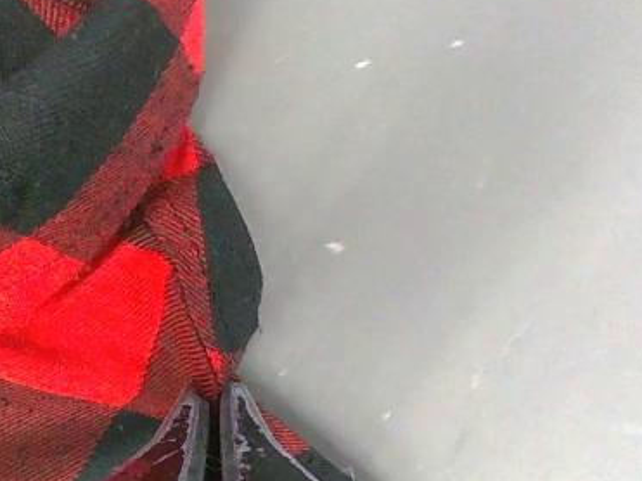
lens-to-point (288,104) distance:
14.7 centimeters
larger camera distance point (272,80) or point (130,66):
point (272,80)
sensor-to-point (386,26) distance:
15.2 centimeters
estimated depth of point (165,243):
13.8 centimeters
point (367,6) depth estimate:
14.9 centimeters
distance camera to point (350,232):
16.3 centimeters
